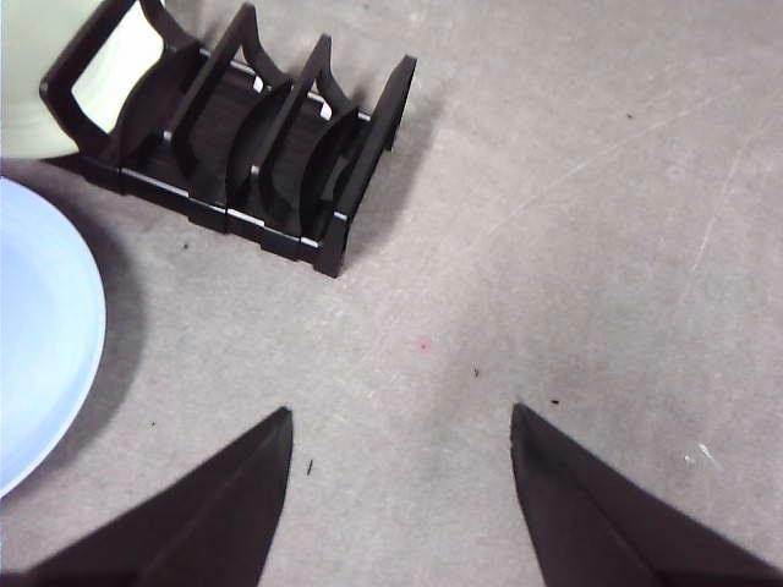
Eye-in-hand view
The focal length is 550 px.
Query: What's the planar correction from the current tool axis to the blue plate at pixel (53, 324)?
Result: Left by 0.189 meters, down by 0.053 meters.
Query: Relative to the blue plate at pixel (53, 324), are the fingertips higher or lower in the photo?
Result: Lower.
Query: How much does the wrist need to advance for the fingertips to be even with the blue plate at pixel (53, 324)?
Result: 0.170 meters.
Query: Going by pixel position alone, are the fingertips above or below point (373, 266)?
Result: Below.
